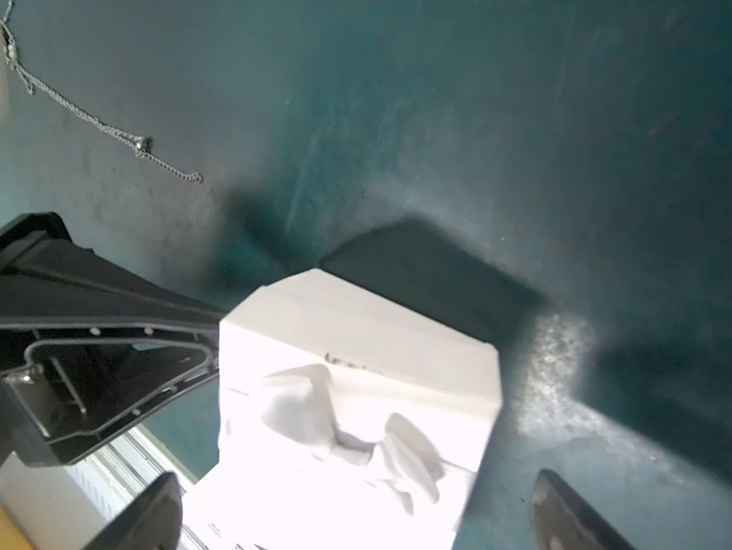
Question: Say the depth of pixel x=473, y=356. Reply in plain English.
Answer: Pixel x=473, y=356 lies at roughly 4.7 inches from the camera.

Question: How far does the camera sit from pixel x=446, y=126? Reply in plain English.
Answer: Pixel x=446, y=126 appears at a camera distance of 4.7 inches.

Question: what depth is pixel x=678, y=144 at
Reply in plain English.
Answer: The distance from the camera to pixel x=678, y=144 is 3.7 inches.

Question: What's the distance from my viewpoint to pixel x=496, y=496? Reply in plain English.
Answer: Pixel x=496, y=496 is at a depth of 5.5 inches.

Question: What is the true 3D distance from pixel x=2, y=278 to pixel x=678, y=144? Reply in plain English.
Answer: A string stretched from pixel x=2, y=278 to pixel x=678, y=144 would measure 7.6 inches.

